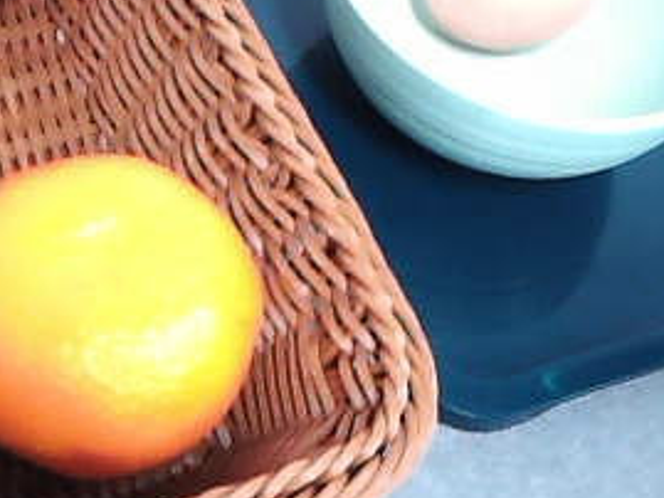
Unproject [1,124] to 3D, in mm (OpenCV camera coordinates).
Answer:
(-98, -37, 329)

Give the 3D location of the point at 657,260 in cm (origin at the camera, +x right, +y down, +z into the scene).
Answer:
(10.5, 0.4, 37.1)

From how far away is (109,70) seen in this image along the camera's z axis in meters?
0.332

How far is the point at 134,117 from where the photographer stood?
0.324 meters

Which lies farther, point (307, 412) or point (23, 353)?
point (307, 412)

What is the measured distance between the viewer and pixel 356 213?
0.275 metres

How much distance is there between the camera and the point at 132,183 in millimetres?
253

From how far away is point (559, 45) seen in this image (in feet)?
1.310

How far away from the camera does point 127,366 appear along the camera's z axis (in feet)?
0.765

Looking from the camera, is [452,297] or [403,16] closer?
[452,297]

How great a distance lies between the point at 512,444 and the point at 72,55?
17.7 cm

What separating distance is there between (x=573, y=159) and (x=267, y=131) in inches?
3.79

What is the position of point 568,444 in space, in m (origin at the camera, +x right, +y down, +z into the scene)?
(0.069, 0.057, 0.329)

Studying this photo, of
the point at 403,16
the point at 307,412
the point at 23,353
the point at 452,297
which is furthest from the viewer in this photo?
the point at 403,16

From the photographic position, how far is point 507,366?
1.096ft

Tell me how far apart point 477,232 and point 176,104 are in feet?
0.357

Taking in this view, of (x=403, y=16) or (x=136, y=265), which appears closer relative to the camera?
(x=136, y=265)

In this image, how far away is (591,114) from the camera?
0.378 m

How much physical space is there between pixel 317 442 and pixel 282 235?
59 millimetres

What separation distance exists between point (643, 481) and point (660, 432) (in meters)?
0.019

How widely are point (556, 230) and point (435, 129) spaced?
2.49 inches

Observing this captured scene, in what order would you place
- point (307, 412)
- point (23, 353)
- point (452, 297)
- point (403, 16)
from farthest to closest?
point (403, 16) → point (452, 297) → point (307, 412) → point (23, 353)

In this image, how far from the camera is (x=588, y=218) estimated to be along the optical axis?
0.375 metres
